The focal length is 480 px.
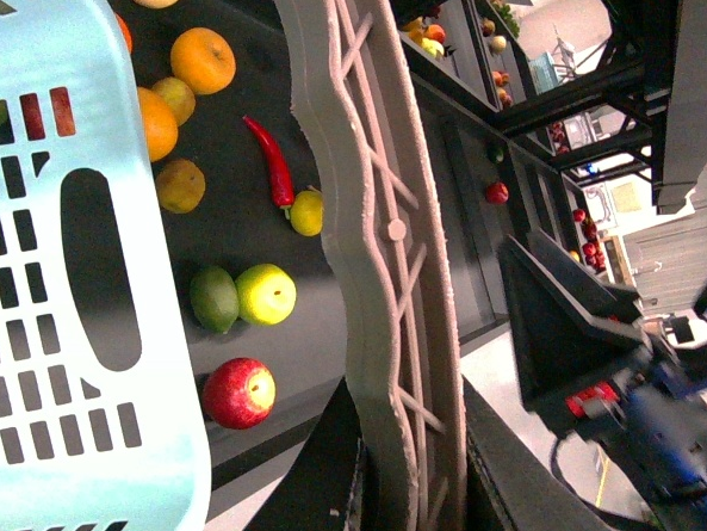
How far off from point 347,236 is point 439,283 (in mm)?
16

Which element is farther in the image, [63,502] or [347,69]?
[63,502]

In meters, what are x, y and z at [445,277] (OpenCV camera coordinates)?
(0.014, 0.002, 0.072)

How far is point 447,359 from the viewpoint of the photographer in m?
0.072

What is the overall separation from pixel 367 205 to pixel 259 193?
25.55 inches

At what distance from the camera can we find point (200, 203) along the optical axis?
606 millimetres

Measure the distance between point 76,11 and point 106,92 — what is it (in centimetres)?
3.7

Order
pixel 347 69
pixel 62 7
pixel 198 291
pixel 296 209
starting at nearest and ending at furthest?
pixel 347 69, pixel 62 7, pixel 198 291, pixel 296 209

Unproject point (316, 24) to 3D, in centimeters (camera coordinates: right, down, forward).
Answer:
(-0.5, -3.5, 6.8)

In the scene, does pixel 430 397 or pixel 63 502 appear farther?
pixel 63 502

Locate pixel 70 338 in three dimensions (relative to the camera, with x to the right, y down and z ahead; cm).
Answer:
(-15.6, 4.0, 26.0)

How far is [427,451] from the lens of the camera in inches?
2.77

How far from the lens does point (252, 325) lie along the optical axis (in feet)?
2.041

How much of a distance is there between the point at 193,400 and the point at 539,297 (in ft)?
0.601

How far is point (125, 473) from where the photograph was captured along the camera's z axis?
24.1 centimetres

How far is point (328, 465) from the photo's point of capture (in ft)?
0.209

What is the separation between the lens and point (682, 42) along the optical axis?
1.517ft

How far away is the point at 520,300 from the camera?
221 mm

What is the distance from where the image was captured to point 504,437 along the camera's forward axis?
6.9 centimetres

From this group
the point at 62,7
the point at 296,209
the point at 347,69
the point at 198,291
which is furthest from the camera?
the point at 296,209

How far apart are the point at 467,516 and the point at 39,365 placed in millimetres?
264

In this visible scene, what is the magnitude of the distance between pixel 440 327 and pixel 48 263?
0.256 m

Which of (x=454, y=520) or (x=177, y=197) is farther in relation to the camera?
(x=177, y=197)
